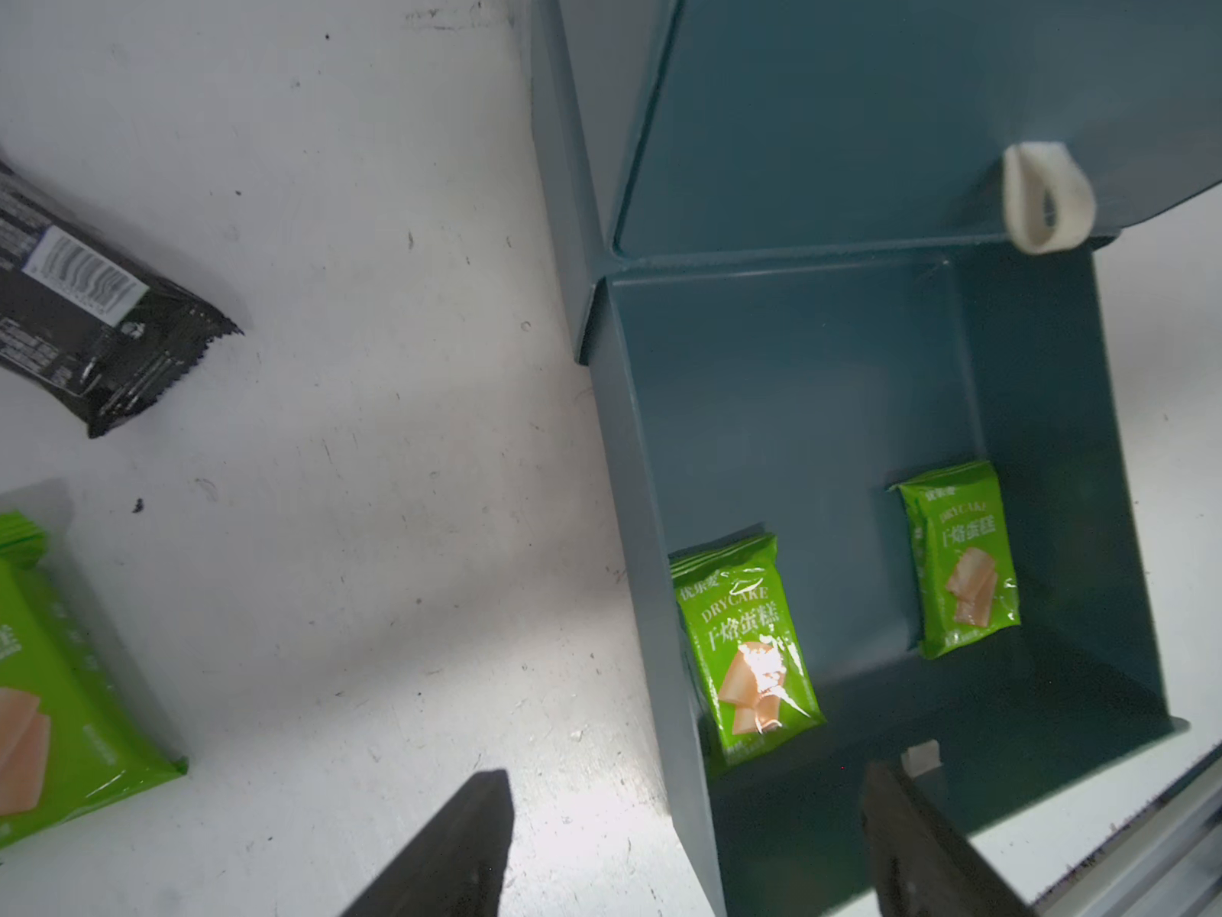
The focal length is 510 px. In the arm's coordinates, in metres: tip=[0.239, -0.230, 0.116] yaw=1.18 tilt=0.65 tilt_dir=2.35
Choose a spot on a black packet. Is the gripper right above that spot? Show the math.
Black packet: pixel (37, 269)
Where the gripper would land: (560, 648)
Offset right in the image ≈ -0.151 m
Offset up in the image ≈ 0.109 m
Image right, in the arm's axes = (cos(yaw), sin(yaw)) = (cos(1.18), sin(1.18)) = (0.381, 0.925)
Image up, in the arm's axes = (-sin(yaw), cos(yaw)) = (-0.925, 0.381)
Move = offset right × image right + offset up × image up = -0.151 × (0.381, 0.925) + 0.109 × (-0.925, 0.381) = (-0.158, -0.098) m
Target = tip + move = (0.239, -0.230) + (-0.158, -0.098) = (0.081, -0.328) m
Distance to move = √((-0.158)² + (-0.098)²) = 0.186 m
Lined up (within 0.02 m)? 0.186 ≥ 0.02, so no
